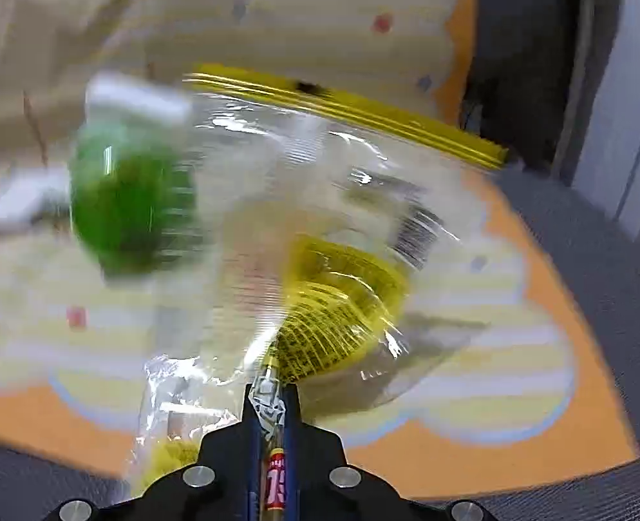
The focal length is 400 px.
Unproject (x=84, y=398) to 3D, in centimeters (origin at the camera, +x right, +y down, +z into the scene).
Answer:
(-9.6, 5.6, 13.6)

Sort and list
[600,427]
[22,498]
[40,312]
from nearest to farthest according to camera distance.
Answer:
[22,498]
[600,427]
[40,312]

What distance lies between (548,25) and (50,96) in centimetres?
51.3

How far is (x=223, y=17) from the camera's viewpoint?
294mm

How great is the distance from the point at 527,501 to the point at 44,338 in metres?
0.228

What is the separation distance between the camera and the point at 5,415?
0.403 feet

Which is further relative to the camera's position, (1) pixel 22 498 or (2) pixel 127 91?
(2) pixel 127 91

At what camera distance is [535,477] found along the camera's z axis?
122 millimetres

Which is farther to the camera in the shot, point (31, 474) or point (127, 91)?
point (127, 91)

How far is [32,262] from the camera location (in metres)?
0.211

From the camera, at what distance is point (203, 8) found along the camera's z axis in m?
0.288

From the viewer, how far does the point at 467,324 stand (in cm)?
18.6

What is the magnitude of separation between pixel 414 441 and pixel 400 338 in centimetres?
5.3

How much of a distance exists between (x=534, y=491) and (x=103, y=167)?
0.233 m

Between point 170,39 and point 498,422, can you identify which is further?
point 170,39

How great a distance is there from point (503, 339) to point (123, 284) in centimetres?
19.7

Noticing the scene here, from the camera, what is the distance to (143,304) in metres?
0.183

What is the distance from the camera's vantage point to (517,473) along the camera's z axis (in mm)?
124

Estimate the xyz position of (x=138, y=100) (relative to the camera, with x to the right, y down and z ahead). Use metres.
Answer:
(-0.152, -0.143, 0.299)

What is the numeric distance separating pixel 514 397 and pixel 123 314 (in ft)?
0.609

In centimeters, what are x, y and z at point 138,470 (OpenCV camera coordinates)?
(-6.3, 7.4, 11.5)

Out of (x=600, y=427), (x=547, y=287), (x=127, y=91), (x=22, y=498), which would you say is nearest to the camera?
(x=22, y=498)

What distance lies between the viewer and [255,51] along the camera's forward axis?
0.317 m
